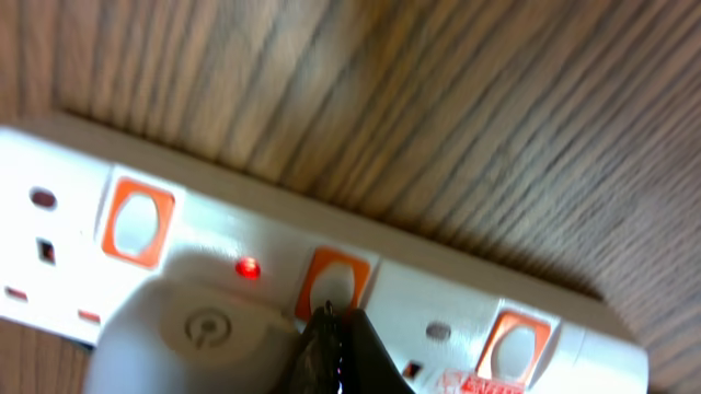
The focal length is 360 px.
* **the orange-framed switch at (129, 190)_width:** 0.015 metres
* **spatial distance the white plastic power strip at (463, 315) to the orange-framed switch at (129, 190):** 0.094 metres
